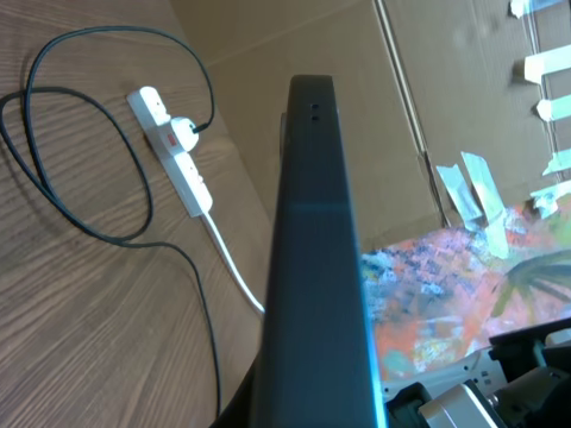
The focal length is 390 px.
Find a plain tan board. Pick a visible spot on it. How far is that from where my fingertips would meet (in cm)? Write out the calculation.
Where the fingertips would meet: pixel (310, 351), depth ≈ 9.5 cm
Plain tan board: pixel (462, 41), depth ≈ 88.8 cm
Ahead = object depth - fingertip depth = 88.8 - 9.5 = 79.3 cm
Right of the fingertips ≈ 34.3 cm
Down from the fingertips ≈ -43.5 cm
Distance = √(ahead² + right² + down²) = √(79.3² + 34.3² + (-43.5)²) = 96.7 cm
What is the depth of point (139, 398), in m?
0.383
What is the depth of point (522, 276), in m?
1.106
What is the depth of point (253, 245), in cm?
85.7
